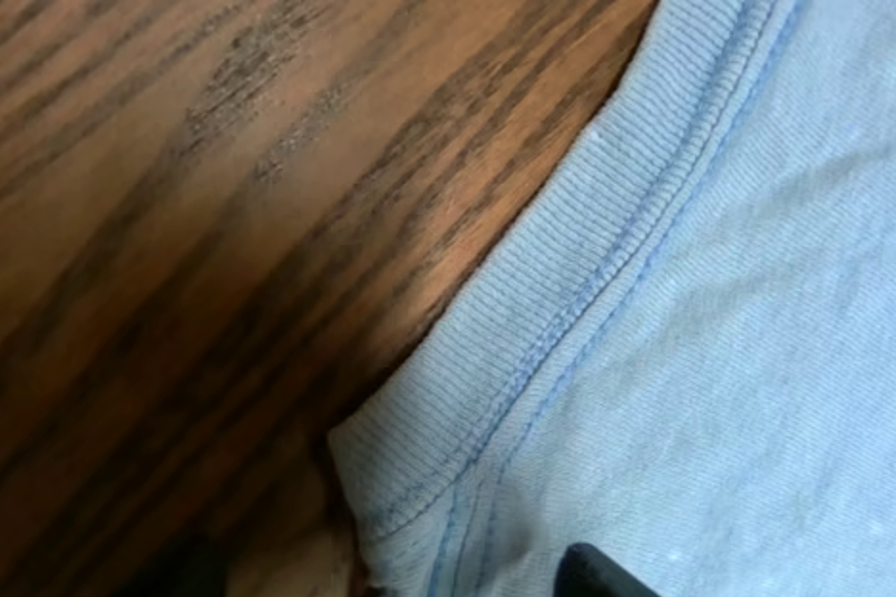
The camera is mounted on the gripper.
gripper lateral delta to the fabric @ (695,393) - Right: 6 cm.
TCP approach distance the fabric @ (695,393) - 3 cm.
